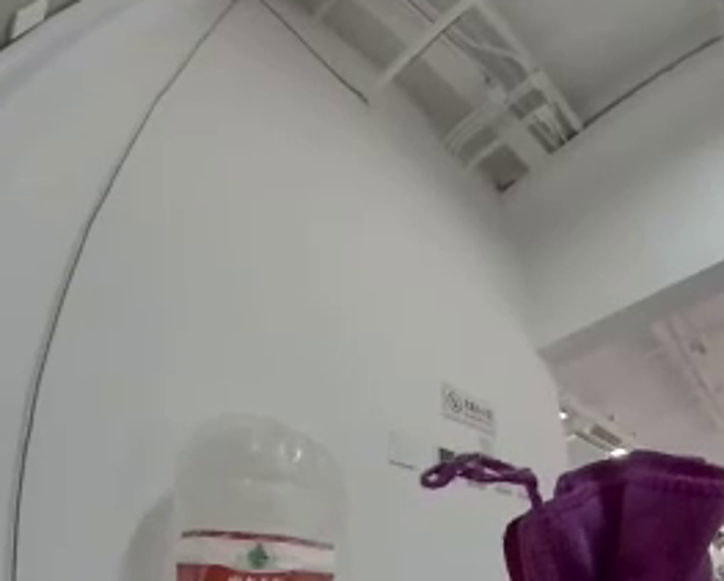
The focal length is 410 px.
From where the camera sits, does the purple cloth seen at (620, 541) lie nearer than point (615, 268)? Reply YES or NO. YES
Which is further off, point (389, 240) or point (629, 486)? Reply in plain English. Looks like point (389, 240).
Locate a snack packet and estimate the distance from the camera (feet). I don't see a snack packet.
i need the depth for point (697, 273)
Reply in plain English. The camera is 4.4 feet from point (697, 273).
